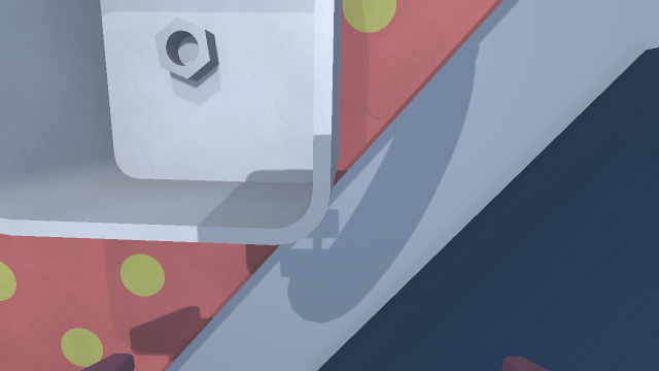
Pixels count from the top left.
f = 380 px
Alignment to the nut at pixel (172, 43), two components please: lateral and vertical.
0.06 meters to the left and 0.10 meters up to line up with the nut at pixel (172, 43).
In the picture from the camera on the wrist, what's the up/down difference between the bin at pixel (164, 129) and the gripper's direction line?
Just 0.06 meters up.
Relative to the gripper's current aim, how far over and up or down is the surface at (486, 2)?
You'd go 0.06 meters to the right and 0.11 meters up.
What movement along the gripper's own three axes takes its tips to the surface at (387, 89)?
You'd move 0.03 meters to the right, 0.08 meters up and 0.06 meters forward.
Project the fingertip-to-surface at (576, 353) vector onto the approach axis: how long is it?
0.26 meters forward.
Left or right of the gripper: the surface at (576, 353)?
Right, that's it.
